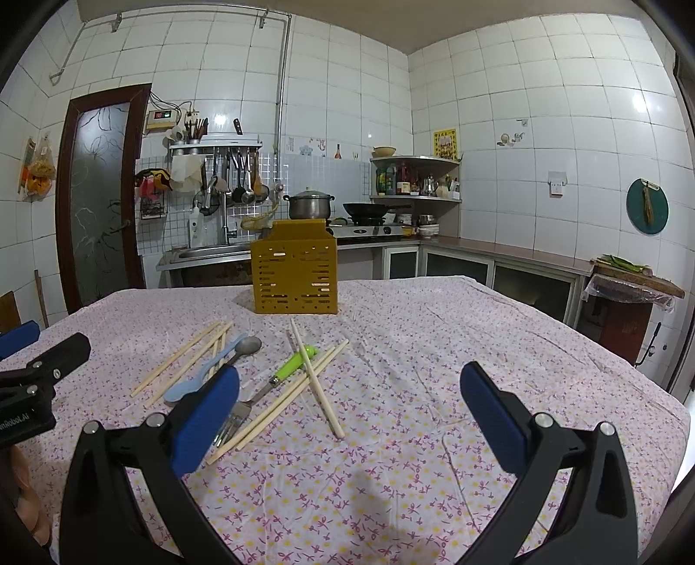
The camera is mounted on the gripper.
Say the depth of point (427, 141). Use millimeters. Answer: 2086 millimeters
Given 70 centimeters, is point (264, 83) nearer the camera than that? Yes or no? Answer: No
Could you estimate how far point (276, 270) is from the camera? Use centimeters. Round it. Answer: 44 centimeters
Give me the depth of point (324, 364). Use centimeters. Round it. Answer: 30 centimeters
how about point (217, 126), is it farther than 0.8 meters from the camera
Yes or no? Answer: Yes
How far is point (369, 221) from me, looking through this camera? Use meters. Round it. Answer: 1.66 meters
